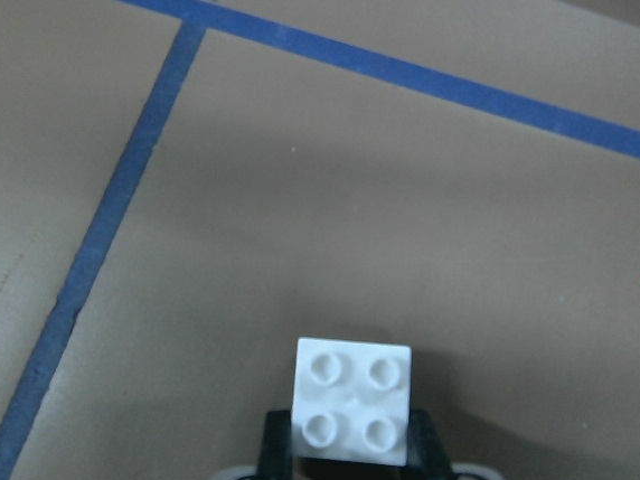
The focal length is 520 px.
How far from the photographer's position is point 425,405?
172 millimetres

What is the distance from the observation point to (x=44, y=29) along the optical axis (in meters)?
0.205

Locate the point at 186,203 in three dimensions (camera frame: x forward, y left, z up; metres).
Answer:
(0.188, 0.049, 0.013)

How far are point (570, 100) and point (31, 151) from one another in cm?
20.2

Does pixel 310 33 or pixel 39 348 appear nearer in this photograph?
pixel 39 348

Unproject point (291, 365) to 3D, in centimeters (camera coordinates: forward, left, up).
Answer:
(17.6, 1.0, -4.3)

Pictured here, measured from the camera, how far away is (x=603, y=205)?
18.4cm

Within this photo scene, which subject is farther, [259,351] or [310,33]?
[310,33]

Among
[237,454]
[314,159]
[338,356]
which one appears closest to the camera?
[338,356]

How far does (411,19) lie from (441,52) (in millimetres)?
18

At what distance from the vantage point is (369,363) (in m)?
0.144

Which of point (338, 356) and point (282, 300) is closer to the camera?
point (338, 356)

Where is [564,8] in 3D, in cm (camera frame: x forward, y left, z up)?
(20.2, -9.4, 8.9)

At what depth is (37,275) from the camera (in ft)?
0.602

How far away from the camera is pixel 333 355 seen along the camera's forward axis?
144 mm

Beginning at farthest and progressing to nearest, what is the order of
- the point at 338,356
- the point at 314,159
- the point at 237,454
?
1. the point at 314,159
2. the point at 237,454
3. the point at 338,356

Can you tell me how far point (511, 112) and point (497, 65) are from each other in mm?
20

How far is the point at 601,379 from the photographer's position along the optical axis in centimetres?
17.1

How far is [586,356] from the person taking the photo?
0.173 m

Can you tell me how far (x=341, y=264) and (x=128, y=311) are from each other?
0.077 metres

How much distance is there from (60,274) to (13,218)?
0.029 metres

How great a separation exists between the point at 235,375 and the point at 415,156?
0.101 m

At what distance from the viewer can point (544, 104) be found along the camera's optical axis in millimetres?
193
